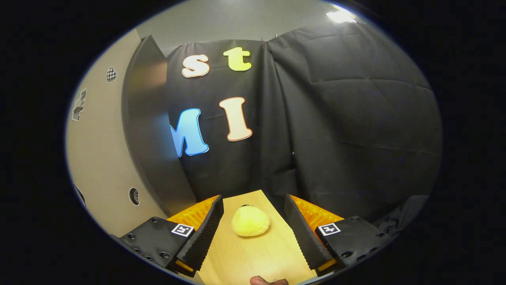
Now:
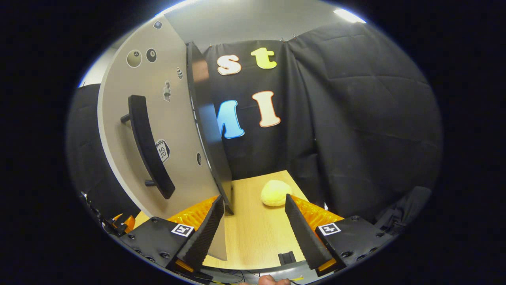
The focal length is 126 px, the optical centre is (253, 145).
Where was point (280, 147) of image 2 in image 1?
[252, 163]
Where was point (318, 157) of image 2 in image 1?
[298, 173]
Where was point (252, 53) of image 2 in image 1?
[225, 53]
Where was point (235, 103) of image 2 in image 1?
[197, 112]
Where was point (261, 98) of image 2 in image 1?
[229, 106]
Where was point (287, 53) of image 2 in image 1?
[265, 54]
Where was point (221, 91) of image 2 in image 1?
[183, 98]
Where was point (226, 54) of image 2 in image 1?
[195, 53]
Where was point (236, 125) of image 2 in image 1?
[199, 139]
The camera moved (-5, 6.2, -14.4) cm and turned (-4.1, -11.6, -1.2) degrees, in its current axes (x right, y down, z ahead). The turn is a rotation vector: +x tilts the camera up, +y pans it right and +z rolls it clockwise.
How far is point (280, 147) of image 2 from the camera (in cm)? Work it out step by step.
Match in image 1: (252, 163)
Lens distortion: small
Without the rotation = (252, 163) rotated by (4.1, 11.6, 1.2) degrees = (277, 154)
Parallax in y = 154 − 147 = 7 px, too small to triangulate
Estimated depth ≈ 99.0 cm
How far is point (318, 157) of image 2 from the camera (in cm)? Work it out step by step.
Match in image 1: (298, 173)
Lens distortion: too large to triangulate
Estimated depth ≈ 87.6 cm
